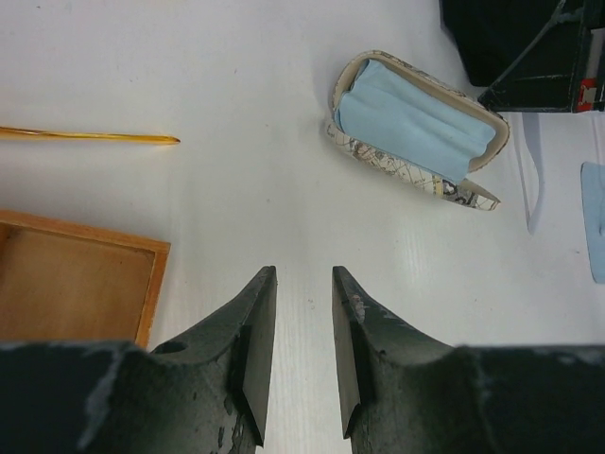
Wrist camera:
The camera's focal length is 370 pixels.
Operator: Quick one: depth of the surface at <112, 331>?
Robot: Close to 22.4 cm.
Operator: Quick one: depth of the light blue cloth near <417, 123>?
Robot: Close to 29.4 cm.
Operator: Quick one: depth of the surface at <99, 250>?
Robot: Close to 22.7 cm.
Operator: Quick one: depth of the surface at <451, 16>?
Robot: Close to 35.2 cm.
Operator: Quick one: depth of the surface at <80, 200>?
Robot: Close to 22.7 cm.
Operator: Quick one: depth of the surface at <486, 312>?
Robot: Close to 34.2 cm.
